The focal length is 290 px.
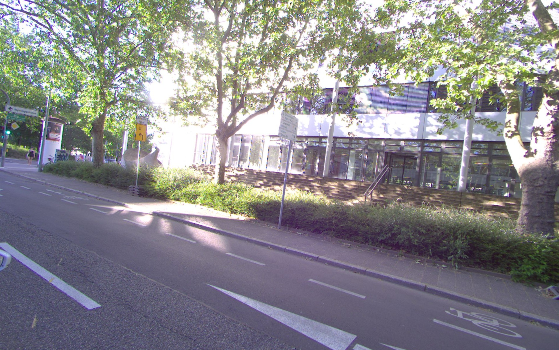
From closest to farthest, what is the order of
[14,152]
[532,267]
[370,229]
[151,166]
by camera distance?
[532,267] → [370,229] → [151,166] → [14,152]

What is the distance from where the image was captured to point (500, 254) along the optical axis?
6.65m

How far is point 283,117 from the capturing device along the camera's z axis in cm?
866

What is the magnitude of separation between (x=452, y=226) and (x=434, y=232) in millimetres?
429

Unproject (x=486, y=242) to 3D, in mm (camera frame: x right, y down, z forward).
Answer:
(4727, 1315, 6584)

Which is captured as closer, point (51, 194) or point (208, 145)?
point (51, 194)

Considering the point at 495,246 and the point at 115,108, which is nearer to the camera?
the point at 495,246

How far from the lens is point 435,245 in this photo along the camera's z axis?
717 centimetres

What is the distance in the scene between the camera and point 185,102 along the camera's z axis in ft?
37.7

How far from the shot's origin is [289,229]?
365 inches

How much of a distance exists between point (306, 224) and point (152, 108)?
15488 mm

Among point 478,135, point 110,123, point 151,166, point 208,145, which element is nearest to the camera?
point 151,166

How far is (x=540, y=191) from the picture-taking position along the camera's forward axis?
6.61 m

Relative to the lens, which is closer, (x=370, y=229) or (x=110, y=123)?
(x=370, y=229)

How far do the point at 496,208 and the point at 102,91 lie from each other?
1964 centimetres

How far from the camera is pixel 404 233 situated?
7341 mm

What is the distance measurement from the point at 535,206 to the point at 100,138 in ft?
65.1

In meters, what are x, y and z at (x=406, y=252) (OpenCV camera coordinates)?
(3.28, 1.74, 7.48)

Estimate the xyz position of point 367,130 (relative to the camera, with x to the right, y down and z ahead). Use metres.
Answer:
(6.34, -3.69, 21.07)

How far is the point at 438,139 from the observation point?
61.1ft

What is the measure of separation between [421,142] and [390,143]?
7.96 ft

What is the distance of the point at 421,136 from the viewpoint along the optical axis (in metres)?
19.1

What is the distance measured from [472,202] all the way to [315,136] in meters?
12.4
